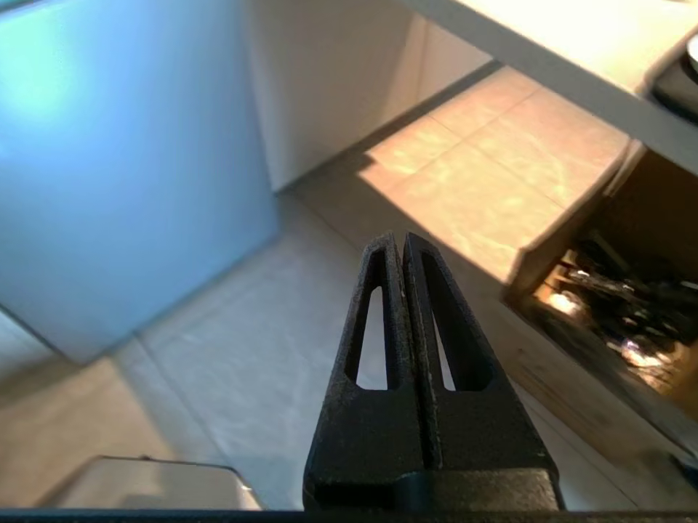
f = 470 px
Q: What is the depth value of the spot located at (x=75, y=159), in mm? Leave out the unit.
A: 809
Q: What's the depth to the point at (x=235, y=318), in mm? Leave out the unit.
A: 1258
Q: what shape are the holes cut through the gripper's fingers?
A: long, tapering triangles
Q: the depth at the point at (x=595, y=91), in mm? Leave out the unit.
A: 486
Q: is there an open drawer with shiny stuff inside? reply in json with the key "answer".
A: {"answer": "yes"}
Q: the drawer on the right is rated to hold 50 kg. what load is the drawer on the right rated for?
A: 50 kg
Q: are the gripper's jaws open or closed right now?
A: the gripper is closed.
Q: The point at (x=616, y=282) is how far from the camera, in mm? Leave out the unit.
A: 1150
